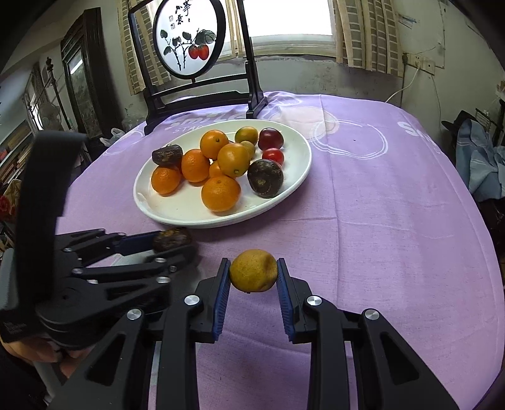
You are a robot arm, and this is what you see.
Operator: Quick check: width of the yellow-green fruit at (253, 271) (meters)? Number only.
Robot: 0.028
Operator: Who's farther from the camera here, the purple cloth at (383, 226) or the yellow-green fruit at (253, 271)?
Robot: purple cloth
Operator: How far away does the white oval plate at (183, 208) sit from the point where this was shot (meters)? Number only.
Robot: 0.231
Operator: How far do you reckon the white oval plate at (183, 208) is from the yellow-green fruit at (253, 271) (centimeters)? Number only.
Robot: 15.7
